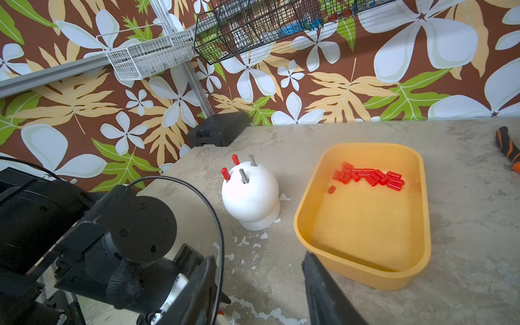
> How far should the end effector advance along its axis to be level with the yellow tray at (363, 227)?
Roughly 16.9 cm
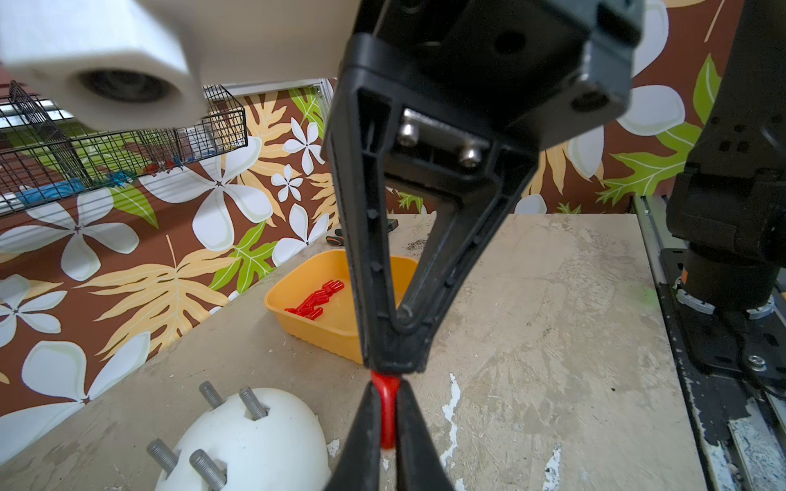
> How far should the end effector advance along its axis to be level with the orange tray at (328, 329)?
Roughly 19.0 cm
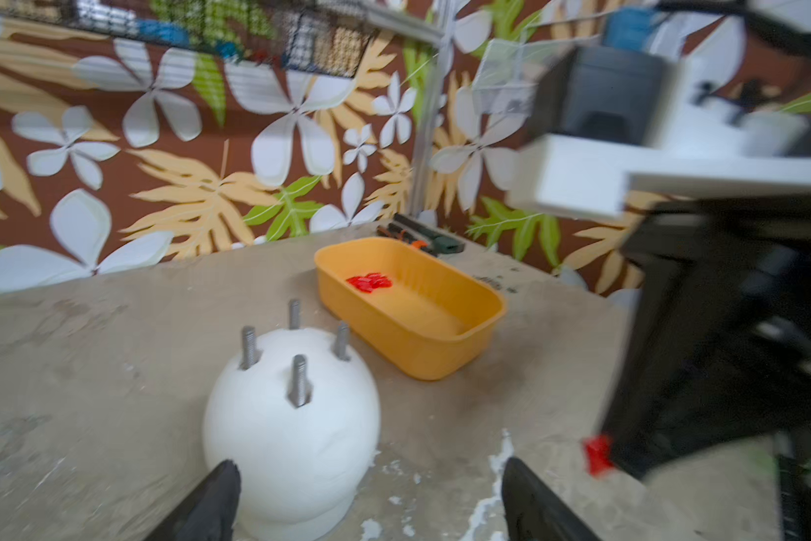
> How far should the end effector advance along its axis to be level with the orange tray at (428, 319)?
Roughly 33.9 cm
